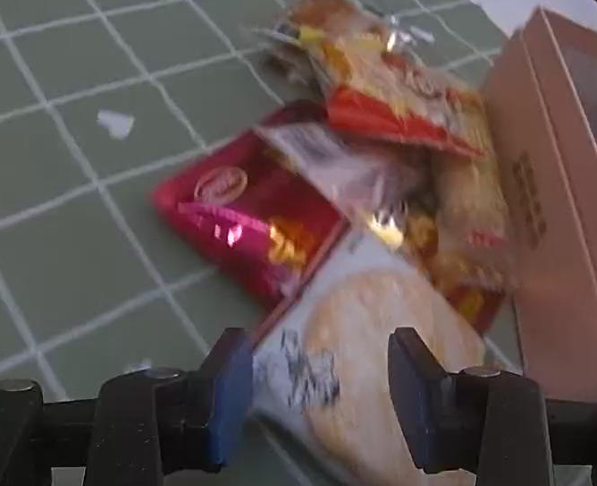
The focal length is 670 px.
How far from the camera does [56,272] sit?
0.21 m

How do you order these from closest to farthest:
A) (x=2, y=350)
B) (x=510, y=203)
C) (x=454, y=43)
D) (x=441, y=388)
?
1. (x=441, y=388)
2. (x=2, y=350)
3. (x=510, y=203)
4. (x=454, y=43)

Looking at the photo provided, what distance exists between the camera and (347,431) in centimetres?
18.6

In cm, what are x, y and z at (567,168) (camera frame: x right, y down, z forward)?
(10.7, -2.8, 25.2)

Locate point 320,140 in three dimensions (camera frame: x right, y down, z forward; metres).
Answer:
(0.008, -0.037, 0.242)

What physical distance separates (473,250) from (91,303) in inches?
5.75

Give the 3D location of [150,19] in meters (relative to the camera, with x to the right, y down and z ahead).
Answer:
(-0.072, -0.106, 0.303)

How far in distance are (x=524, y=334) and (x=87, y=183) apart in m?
0.18

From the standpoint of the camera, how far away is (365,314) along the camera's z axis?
0.21m

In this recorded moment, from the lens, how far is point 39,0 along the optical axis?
286 mm

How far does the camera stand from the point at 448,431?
0.10m

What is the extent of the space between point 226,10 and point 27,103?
4.84 inches

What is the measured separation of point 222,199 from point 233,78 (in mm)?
85

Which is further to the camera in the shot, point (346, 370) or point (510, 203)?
point (510, 203)

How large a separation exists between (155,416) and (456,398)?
46 mm

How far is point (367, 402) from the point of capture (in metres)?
0.19

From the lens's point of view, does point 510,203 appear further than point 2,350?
Yes

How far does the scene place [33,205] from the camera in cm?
22.4

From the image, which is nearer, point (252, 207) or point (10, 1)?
point (252, 207)

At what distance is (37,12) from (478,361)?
0.792ft

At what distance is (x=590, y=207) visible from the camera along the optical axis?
23.3cm

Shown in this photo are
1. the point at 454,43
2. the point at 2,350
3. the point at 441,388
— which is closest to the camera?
the point at 441,388

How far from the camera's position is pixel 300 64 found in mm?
307
